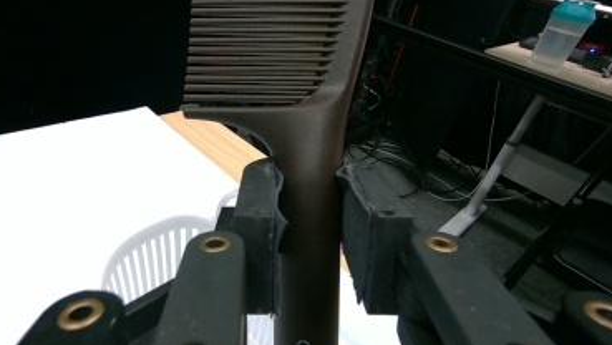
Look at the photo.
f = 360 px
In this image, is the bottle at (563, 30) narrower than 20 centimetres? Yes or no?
Yes
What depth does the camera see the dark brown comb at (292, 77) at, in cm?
8.6 centimetres
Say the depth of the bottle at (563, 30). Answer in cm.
89.4 centimetres
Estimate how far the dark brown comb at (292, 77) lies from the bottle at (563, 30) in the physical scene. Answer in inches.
44.2 inches
